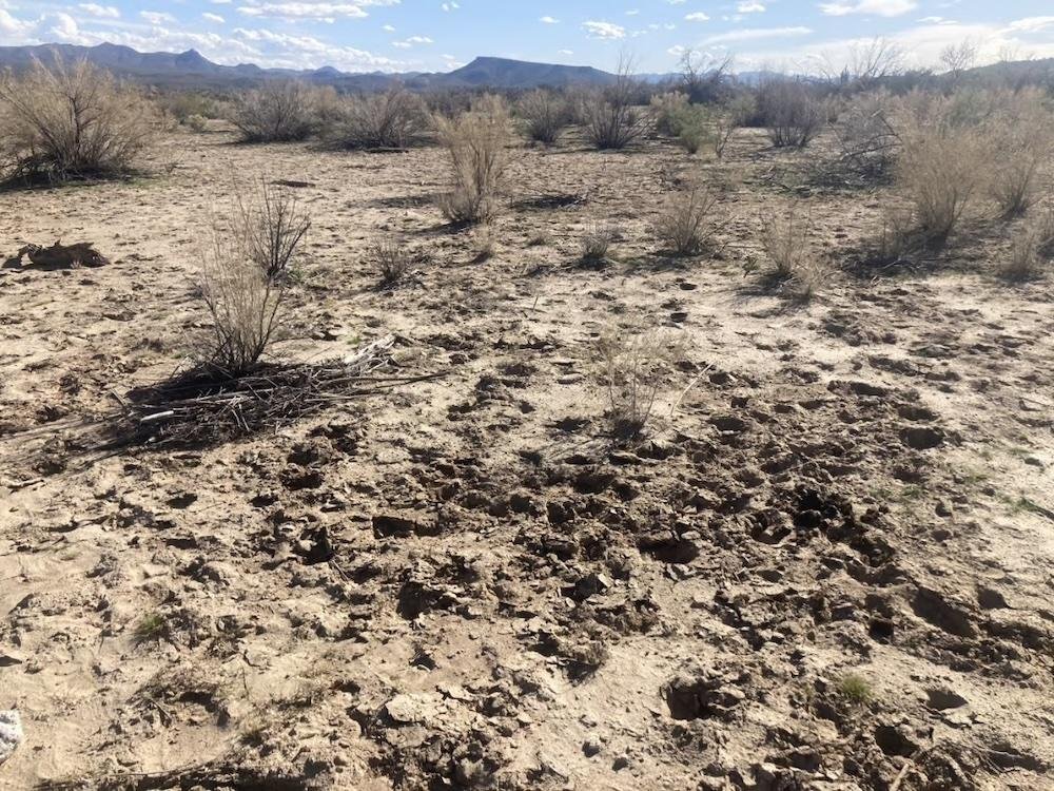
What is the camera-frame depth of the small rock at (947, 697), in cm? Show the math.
Opposite edges: (927, 703), (966, 699)
True size across the line of sight: about 11.0 cm
Size in the image = sqrt((966 - 927)^2 + (703 - 699)^2) = 39 px
Focal length: about 750 px
Depth = focal length * true size / size in the image = 750 * 11.0 / 39 = 211.5 cm
